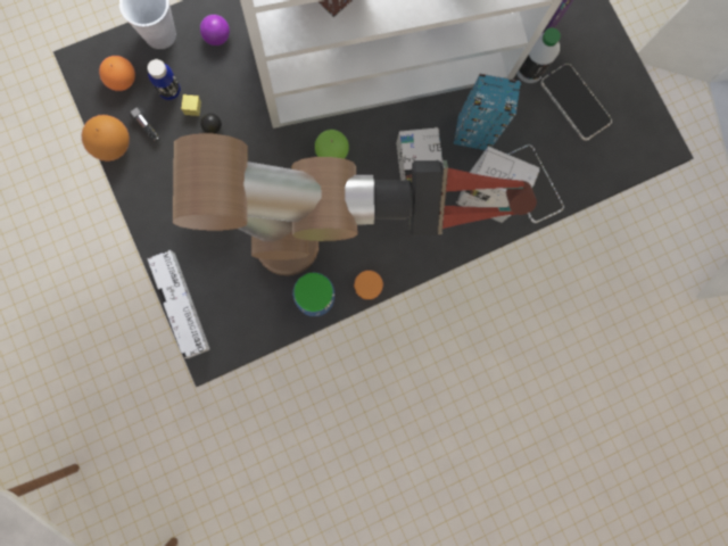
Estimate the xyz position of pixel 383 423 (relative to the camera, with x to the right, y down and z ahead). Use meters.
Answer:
(0.063, 0.478, 2.062)

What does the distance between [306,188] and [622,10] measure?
1.921 m

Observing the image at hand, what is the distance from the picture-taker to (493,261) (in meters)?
2.151

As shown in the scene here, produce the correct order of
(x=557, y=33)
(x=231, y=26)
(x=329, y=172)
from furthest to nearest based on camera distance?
1. (x=231, y=26)
2. (x=557, y=33)
3. (x=329, y=172)

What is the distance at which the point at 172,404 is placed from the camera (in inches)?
80.30

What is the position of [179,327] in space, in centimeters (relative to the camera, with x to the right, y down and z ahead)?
(-33.7, 9.8, 118.3)

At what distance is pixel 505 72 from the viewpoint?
130.2cm

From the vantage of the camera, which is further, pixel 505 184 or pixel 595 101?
pixel 595 101

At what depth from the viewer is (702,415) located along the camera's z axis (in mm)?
2113

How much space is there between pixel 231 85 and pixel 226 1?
179 millimetres

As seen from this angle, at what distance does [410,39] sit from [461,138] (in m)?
0.213

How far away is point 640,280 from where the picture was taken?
216.5 centimetres

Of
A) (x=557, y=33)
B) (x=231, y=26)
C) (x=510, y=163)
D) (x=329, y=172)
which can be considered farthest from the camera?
(x=231, y=26)

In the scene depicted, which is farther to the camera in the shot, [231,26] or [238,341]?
[231,26]

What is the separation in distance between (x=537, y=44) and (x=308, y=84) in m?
0.437

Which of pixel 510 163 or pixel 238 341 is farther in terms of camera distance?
pixel 238 341

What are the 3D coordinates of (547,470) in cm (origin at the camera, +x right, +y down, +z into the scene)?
(58.4, 62.8, 206.6)

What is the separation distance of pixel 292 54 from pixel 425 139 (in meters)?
0.328

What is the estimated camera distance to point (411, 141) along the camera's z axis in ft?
4.006

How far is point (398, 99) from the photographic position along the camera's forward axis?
4.220 ft

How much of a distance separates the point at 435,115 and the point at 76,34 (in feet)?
4.944

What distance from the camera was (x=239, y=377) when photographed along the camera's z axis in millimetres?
2061

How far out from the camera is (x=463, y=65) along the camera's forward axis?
130.0 cm
